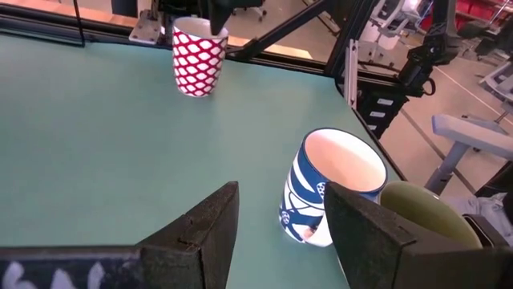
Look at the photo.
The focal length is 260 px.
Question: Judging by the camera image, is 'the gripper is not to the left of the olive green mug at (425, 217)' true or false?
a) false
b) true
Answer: a) false

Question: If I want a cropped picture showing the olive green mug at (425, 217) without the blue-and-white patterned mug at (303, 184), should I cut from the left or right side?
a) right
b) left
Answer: b) left

